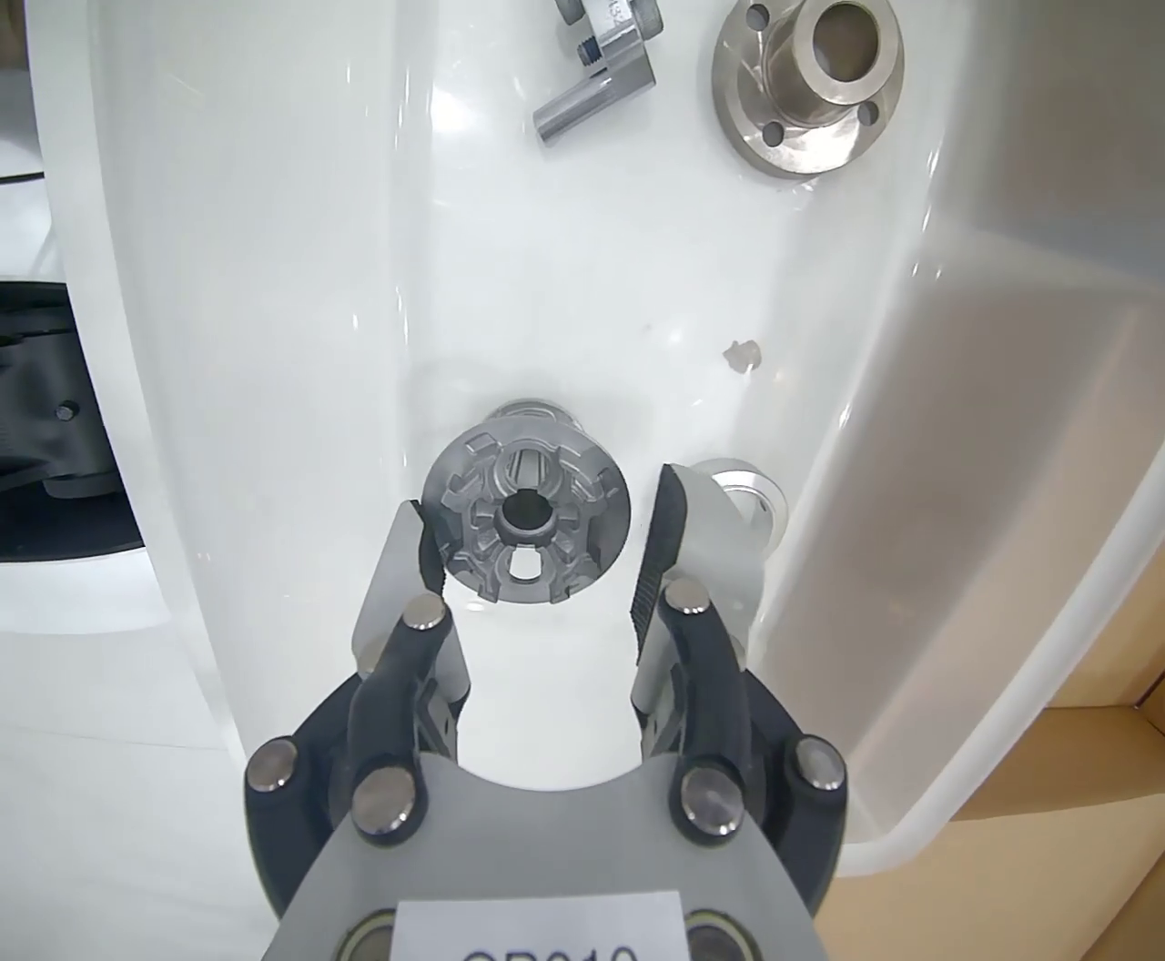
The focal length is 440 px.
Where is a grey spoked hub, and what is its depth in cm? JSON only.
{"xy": [528, 528], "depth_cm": 11.6}
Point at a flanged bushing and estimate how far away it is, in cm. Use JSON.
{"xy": [810, 82], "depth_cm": 11.2}
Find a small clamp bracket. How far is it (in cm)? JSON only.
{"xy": [596, 91], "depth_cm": 11.6}
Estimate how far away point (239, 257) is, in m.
0.14
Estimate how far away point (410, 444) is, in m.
0.17
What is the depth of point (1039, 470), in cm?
10.0
